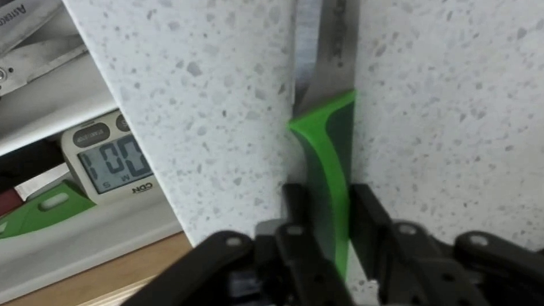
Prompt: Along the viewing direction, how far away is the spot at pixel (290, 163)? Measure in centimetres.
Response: 16.7 cm

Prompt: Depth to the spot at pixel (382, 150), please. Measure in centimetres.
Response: 17.0 cm

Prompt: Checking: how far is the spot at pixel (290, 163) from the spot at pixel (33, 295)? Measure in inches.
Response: 9.3 in

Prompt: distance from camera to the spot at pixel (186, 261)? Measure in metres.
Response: 0.109 m

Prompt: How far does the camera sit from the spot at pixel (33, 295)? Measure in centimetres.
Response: 28.7 cm

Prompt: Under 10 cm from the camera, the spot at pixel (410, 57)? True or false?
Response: false

